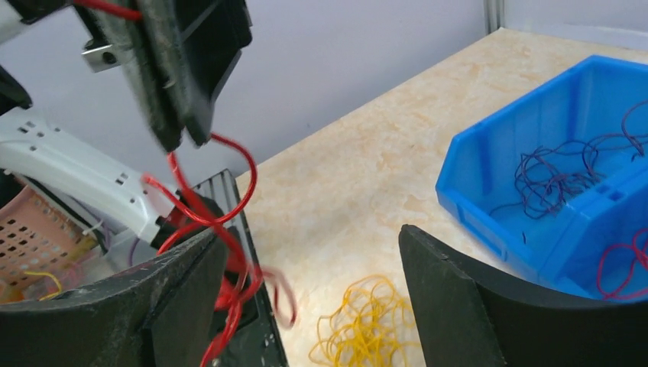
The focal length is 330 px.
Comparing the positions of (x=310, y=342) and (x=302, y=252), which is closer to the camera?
(x=310, y=342)

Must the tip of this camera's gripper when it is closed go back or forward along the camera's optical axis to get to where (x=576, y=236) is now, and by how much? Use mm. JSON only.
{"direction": "forward", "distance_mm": 112}

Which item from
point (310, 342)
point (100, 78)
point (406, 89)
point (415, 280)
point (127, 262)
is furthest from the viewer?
point (406, 89)

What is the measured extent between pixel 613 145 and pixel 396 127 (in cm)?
32.2

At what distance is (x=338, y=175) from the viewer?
59.0 cm

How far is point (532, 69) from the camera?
0.60m

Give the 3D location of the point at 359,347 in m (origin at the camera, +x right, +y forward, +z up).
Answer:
(0.039, 0.359, -0.176)

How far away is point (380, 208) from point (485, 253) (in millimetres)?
160

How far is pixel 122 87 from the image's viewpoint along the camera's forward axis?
603 millimetres

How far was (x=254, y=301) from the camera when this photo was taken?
45.6 centimetres

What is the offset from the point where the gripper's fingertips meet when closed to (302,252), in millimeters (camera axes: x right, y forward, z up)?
(-29, 343, -79)

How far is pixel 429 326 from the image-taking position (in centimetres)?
10.8

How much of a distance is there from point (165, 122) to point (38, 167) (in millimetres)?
368

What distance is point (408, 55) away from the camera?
30.38 inches

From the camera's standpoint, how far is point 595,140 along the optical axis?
0.42m

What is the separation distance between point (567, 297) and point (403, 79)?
2.606 ft

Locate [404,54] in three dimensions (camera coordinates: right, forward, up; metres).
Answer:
(0.187, 0.766, 0.305)

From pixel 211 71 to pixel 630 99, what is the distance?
457mm

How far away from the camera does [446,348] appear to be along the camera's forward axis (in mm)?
94

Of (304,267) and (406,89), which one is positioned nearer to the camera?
(304,267)

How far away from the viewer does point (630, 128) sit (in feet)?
1.26

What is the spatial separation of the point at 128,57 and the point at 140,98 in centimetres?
1.3

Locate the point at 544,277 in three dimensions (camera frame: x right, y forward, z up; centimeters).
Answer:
(19.3, 28.7, -8.0)

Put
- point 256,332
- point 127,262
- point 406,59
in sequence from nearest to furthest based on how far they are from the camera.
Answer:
point 256,332, point 127,262, point 406,59

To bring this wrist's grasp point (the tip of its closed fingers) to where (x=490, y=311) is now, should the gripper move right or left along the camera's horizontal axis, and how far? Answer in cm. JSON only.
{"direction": "right", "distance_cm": 4.0}

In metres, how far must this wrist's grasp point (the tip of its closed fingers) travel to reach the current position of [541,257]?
0.24

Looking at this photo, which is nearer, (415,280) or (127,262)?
(415,280)
